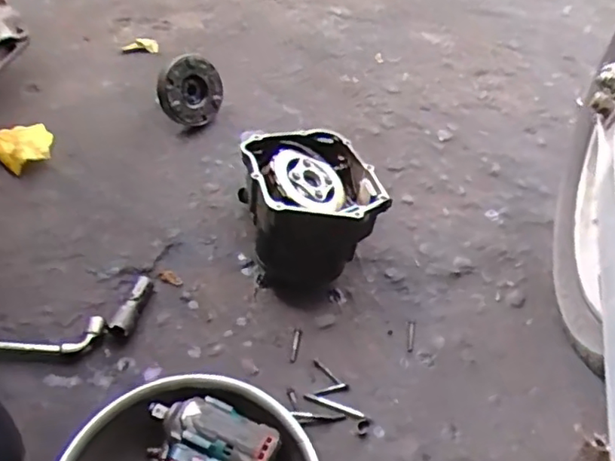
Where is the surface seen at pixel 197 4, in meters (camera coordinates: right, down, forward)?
(-0.215, -0.442, 1.137)

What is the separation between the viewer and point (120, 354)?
723 mm

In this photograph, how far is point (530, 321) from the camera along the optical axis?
2.647 feet

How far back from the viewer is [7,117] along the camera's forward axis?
37.04 inches

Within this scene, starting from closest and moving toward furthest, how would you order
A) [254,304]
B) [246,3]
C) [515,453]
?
[515,453] → [254,304] → [246,3]

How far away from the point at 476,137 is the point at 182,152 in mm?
497

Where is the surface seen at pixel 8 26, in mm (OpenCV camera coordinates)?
(-459, -313, 895)

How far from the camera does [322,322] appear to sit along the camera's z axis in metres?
0.777

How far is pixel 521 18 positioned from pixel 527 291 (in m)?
0.702

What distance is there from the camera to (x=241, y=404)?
609 millimetres

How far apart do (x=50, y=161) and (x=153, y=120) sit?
17.4cm

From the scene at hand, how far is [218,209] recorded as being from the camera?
2.849 ft

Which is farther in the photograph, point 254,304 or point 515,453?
point 254,304

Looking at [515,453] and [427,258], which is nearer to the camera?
[515,453]

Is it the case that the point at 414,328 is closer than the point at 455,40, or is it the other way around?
the point at 414,328

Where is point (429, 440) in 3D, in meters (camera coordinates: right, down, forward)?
(0.145, 0.250, 0.694)

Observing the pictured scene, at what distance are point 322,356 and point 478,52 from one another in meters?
0.727

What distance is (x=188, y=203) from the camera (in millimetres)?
858

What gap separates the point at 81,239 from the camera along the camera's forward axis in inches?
31.80

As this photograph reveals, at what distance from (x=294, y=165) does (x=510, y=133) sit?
448 millimetres

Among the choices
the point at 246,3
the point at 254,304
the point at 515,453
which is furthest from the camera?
the point at 246,3

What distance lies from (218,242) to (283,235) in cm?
15.9

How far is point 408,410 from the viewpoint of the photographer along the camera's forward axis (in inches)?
28.07
